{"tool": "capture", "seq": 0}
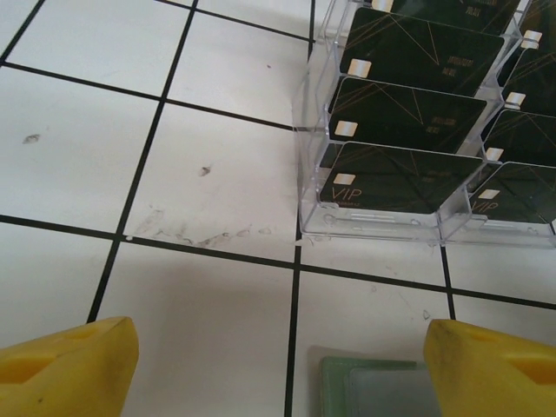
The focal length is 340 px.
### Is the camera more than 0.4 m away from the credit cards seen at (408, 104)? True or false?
False.

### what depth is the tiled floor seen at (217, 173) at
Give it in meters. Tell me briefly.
The camera is 0.214 m from the tiled floor seen at (217, 173).

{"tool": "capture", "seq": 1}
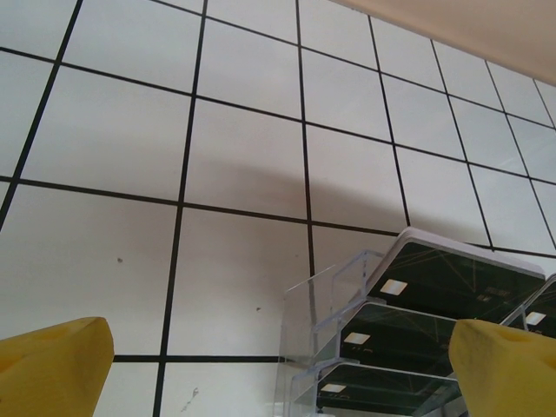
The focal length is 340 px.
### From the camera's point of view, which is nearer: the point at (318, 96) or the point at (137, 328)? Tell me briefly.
Looks like the point at (137, 328).

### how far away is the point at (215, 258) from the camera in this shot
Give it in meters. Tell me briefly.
Looks like 0.234 m.

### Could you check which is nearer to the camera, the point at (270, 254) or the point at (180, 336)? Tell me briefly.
It looks like the point at (180, 336) is nearer.

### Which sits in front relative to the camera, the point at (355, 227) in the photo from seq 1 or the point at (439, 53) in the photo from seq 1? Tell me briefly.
The point at (355, 227) in the photo from seq 1 is the nearer one.

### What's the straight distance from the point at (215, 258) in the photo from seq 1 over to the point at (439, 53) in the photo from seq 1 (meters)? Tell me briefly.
Looks like 0.421 m.

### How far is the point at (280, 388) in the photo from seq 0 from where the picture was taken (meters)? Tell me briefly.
0.169 m, roughly.

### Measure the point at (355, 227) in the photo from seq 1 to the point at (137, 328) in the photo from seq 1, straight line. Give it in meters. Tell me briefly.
That's roughly 0.180 m.

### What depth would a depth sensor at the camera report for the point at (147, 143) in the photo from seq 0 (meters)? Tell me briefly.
0.212 m.

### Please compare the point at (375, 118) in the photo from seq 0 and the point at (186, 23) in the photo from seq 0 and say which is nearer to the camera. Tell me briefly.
The point at (375, 118) in the photo from seq 0 is the nearer one.

